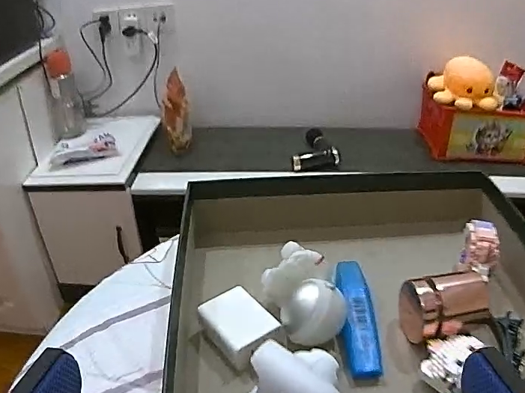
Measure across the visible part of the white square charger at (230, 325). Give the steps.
Physical size ≈ 4.2 cm
Edges: (213, 344), (255, 300)
Size in the image = √((255 - 213)² + (344 - 300)²) = 61 px
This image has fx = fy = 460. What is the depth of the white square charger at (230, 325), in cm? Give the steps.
Depth = focal length · physical size / size in the image = 460 · 4.2 / 61 = 31.7 cm
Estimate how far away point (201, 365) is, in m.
0.299
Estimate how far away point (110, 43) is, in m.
1.238
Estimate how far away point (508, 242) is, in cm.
36.3
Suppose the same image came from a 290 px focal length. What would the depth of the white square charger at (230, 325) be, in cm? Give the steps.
Depth = focal length · physical size / size in the image = 290 · 4.2 / 61 = 20.0 cm
